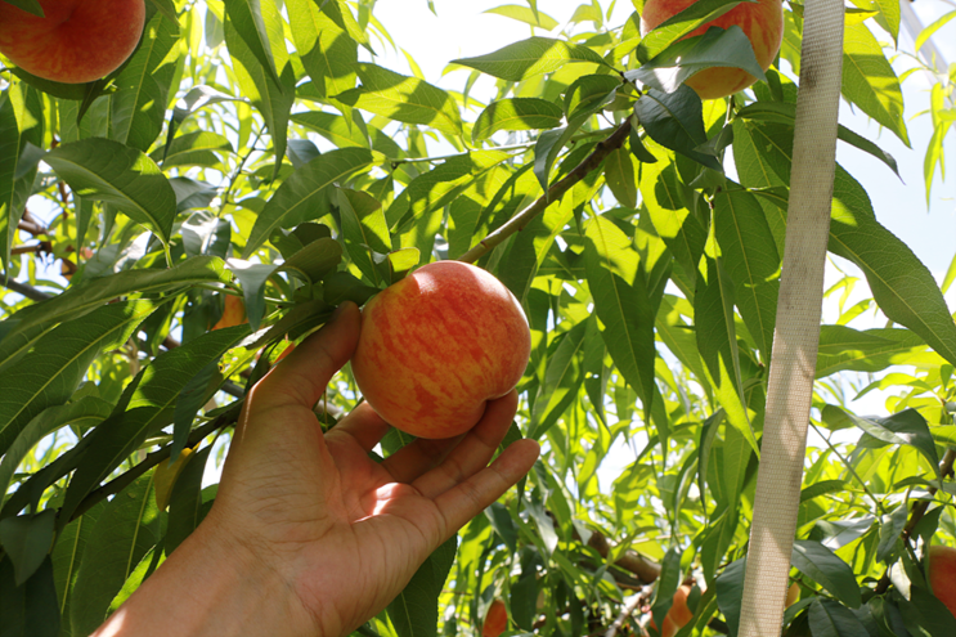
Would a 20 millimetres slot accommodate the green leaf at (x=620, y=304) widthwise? no
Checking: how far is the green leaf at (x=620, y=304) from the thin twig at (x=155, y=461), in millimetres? ~256 millimetres
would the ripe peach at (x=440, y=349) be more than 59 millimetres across yes
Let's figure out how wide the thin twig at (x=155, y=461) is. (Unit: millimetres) ~6 millimetres
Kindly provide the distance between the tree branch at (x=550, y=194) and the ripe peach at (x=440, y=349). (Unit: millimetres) ~98 millimetres
